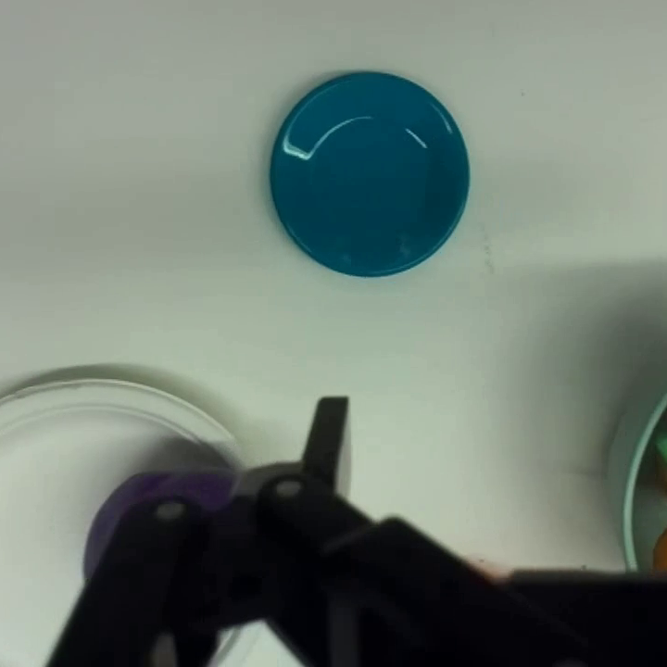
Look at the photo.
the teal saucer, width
10.1 centimetres.
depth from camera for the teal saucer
34.4 centimetres.
